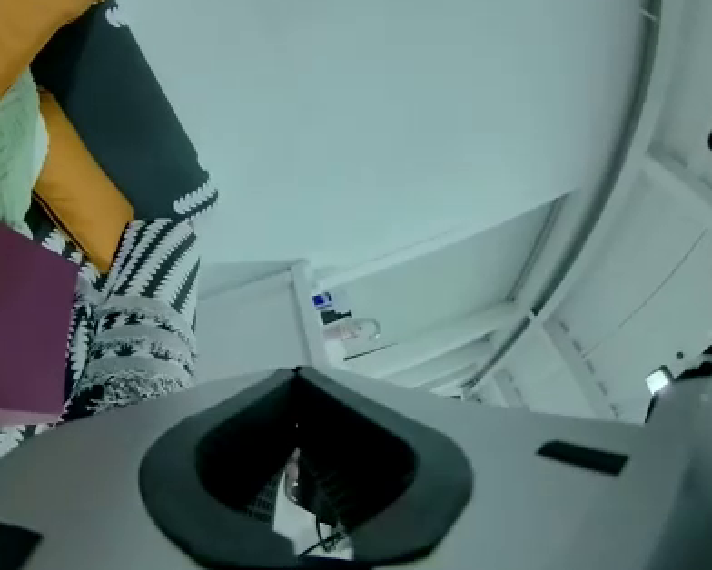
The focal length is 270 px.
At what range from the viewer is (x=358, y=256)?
115.0 cm

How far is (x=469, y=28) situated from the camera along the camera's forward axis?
0.562 m

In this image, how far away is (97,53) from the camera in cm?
25.6

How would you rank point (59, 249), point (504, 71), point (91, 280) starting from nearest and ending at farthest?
point (59, 249), point (91, 280), point (504, 71)

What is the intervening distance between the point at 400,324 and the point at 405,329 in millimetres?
184

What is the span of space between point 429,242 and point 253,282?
2.570 ft

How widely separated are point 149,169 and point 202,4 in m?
0.394

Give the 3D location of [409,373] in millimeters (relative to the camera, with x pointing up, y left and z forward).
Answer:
(-1110, -686, 3507)

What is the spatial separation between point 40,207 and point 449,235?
1.397 m

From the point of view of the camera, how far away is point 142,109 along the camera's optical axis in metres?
0.389

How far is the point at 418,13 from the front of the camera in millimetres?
499

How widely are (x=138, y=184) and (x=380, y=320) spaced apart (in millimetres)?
1797

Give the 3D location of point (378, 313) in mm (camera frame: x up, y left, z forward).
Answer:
(-196, -159, 1946)

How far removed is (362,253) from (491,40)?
879 mm

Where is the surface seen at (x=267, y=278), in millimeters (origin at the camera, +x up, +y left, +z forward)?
(20, 337, 1020)

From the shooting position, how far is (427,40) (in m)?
0.563

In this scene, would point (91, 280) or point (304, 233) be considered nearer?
point (91, 280)

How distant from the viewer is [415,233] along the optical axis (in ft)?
3.786

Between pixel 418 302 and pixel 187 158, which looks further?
pixel 418 302

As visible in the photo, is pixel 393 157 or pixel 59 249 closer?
pixel 59 249

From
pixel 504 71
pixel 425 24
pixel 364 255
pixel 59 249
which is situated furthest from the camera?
pixel 364 255

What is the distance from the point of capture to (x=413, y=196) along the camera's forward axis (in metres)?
0.988

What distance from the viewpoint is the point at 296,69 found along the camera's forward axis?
517 mm
